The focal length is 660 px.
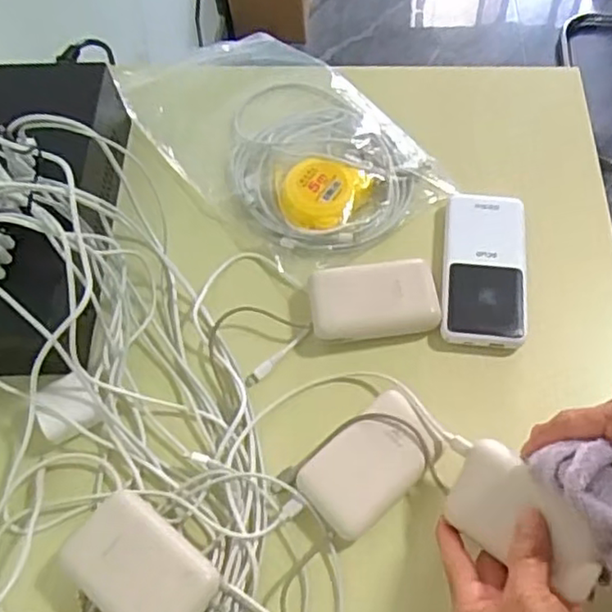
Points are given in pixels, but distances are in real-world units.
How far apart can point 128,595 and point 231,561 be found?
2.69 inches

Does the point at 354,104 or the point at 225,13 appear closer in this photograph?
the point at 354,104

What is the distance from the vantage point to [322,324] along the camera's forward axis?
0.513 meters

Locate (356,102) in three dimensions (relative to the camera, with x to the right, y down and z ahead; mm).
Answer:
(50, -200, 639)

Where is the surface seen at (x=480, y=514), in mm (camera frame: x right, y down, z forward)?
(115, 137, 427)

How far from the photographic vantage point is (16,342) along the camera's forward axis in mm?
504

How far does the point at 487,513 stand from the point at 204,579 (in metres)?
0.188

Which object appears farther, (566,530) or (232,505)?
(232,505)

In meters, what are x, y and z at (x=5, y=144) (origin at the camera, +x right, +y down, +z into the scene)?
(-0.219, -0.118, 0.497)

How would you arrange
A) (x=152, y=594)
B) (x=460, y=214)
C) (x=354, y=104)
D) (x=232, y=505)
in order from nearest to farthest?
(x=152, y=594) < (x=232, y=505) < (x=460, y=214) < (x=354, y=104)

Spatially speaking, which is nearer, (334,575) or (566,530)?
(566,530)

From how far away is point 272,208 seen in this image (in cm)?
59.0

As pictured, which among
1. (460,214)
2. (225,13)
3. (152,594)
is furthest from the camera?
(225,13)

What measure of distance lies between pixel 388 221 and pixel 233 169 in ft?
0.517

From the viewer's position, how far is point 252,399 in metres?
0.529

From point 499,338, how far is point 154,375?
280 mm

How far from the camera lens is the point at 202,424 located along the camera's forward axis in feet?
1.688

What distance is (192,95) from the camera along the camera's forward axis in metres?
0.682

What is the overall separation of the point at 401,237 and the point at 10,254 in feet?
1.033

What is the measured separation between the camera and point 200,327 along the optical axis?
1.825 feet

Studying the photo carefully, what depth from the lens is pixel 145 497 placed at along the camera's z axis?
483mm

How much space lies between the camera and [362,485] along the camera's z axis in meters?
0.468

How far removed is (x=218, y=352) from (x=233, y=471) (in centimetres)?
10.2
